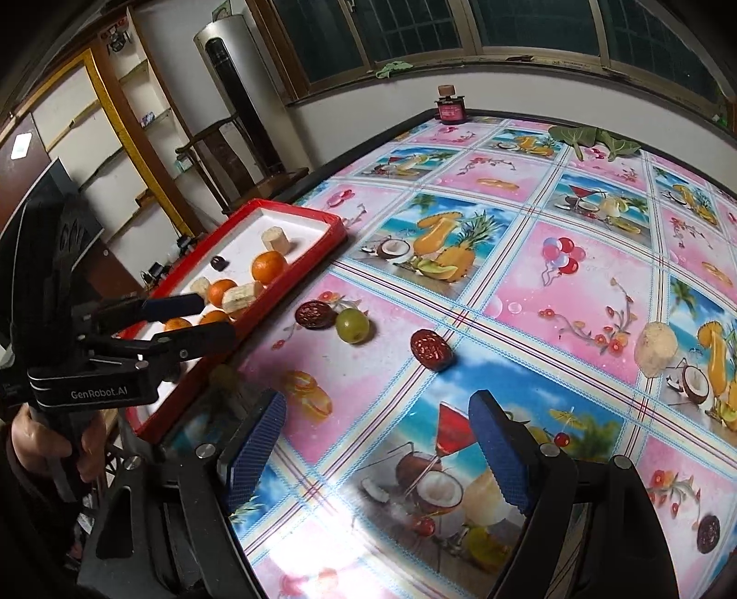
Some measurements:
- Is the table located at (x=530, y=258) further away from the camera than the small pink jar located at (x=450, y=109)?
- nope
- Which is closer: the spot at pixel (x=401, y=137), the spot at pixel (x=472, y=262)?
- the spot at pixel (x=472, y=262)
- How far is the spot at pixel (x=353, y=550) from where the picture was taken in cm?
- about 11.6 cm
- Next, the distance between the table located at (x=530, y=258) and the spot at pixel (x=472, y=262). I need it in cm.
- about 5.1 cm
- How far from the camera would you say the spot at pixel (x=269, y=430) is in cm?
- about 9.4 cm
- which one closer to camera, the spot at pixel (x=372, y=413) or the spot at pixel (x=231, y=194)?
- the spot at pixel (x=372, y=413)
- From this vantage point, how far off is the spot at pixel (x=427, y=187) in cm?
- about 32.1 cm
- The spot at pixel (x=353, y=550) and the small pink jar located at (x=450, y=109): distance in cm?
- about 67.0 cm
